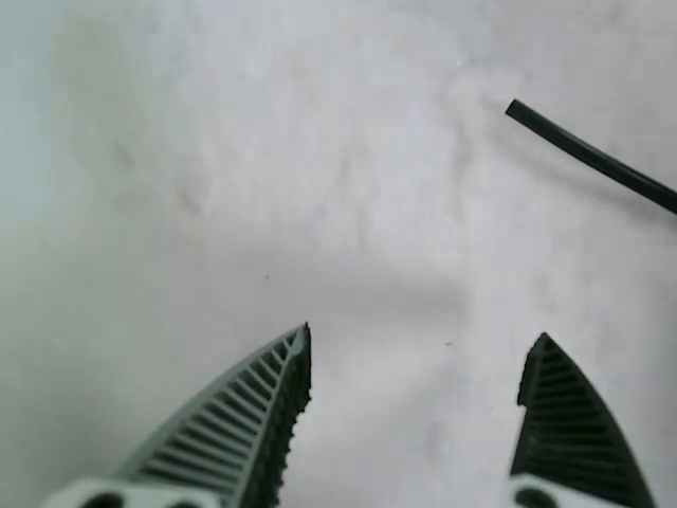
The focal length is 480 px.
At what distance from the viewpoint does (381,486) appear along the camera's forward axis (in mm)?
142

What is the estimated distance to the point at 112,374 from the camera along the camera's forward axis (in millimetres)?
149

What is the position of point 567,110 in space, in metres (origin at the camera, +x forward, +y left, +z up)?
(0.122, -0.061, 0.035)

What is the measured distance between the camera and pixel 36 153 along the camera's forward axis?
14.4 cm

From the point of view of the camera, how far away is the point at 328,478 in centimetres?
14.4

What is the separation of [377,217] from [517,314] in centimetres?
4.6

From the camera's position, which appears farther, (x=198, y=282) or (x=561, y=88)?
(x=198, y=282)

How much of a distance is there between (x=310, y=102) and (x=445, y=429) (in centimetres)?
9.9

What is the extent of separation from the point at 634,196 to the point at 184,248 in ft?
0.400

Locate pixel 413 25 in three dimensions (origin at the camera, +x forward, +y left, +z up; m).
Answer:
(0.124, -0.022, 0.057)

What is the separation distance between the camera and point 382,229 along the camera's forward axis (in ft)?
0.435

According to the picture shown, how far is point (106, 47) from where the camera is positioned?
0.137 metres

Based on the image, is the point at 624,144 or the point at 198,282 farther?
the point at 198,282

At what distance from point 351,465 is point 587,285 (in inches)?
3.28

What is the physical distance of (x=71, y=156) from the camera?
0.467 feet

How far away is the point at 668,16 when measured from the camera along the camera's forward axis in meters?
0.116

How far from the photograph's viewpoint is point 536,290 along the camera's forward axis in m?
0.129

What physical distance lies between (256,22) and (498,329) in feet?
0.347

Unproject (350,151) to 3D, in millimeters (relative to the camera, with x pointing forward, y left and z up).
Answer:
(131, -6, 26)

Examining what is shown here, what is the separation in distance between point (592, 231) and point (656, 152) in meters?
0.024
